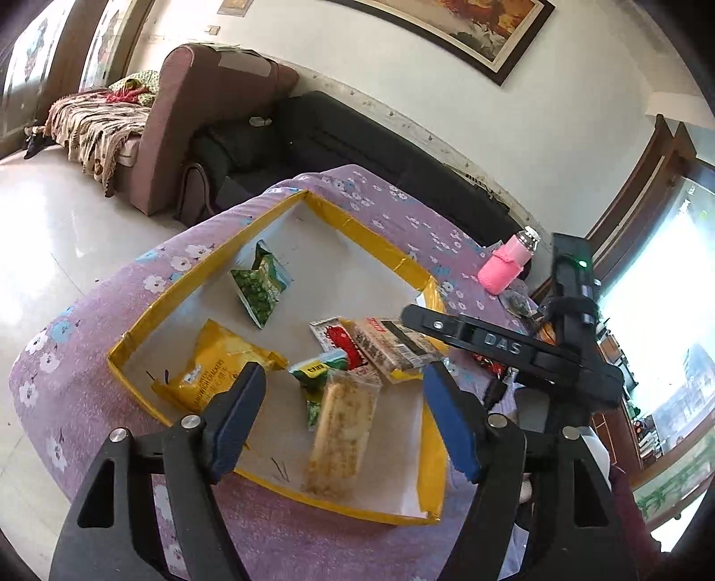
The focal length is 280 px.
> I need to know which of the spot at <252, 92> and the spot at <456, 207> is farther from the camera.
The more distant is the spot at <456, 207>.
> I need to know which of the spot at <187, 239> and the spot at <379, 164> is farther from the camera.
The more distant is the spot at <379, 164>.
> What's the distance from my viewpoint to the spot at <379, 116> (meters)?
That's 1.52m.
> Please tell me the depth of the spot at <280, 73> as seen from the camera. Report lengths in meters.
Roughly 1.22m from the viewpoint.
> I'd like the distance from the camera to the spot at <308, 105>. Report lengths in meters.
About 1.39m.
